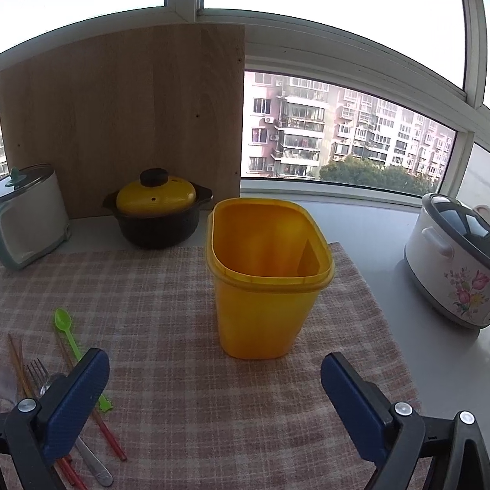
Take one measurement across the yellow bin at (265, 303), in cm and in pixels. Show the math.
Physical size ~ 18.8 cm
Edges: (259, 198), (285, 354)
Apparent size = sqrt((285 - 259)**2 + (354 - 198)**2) = 158 px
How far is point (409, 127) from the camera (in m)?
0.532
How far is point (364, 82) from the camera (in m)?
0.424
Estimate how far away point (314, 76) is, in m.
0.448
